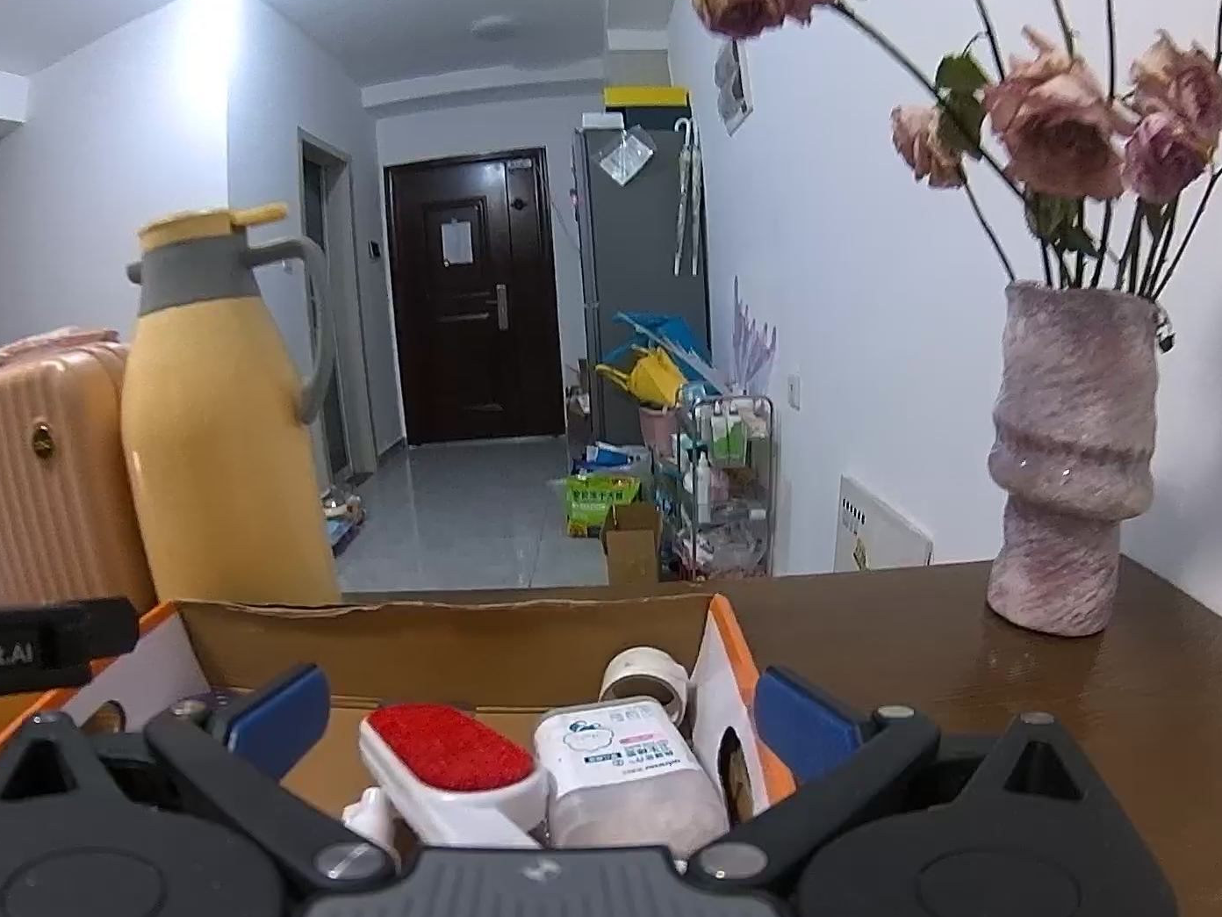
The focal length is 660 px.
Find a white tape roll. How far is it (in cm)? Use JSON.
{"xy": [641, 672], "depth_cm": 31.6}
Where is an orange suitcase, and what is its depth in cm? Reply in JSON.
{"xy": [12, 497], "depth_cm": 38.2}
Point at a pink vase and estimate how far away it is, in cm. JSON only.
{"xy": [1075, 410], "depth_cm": 31.0}
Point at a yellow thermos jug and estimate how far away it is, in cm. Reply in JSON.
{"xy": [217, 407], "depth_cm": 37.6}
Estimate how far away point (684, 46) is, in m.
2.45
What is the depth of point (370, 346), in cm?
416.5
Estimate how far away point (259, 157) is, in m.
2.53
